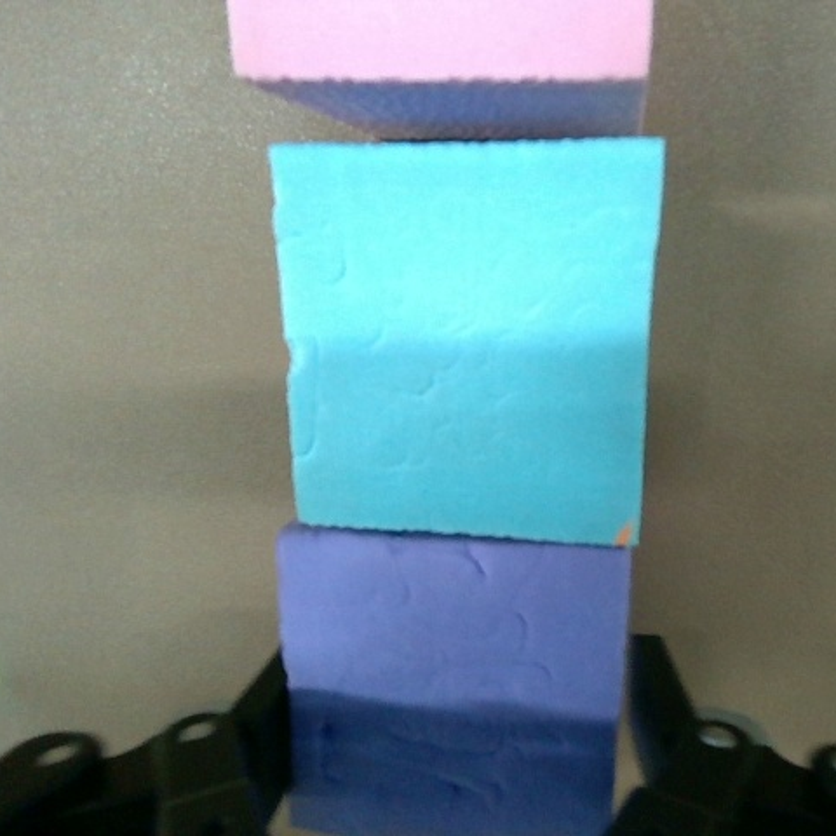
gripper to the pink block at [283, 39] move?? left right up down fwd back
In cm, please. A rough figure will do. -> left by 2 cm, up by 12 cm and back by 6 cm
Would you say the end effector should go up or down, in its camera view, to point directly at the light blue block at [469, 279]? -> up
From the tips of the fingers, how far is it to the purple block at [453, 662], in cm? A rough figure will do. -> approx. 5 cm
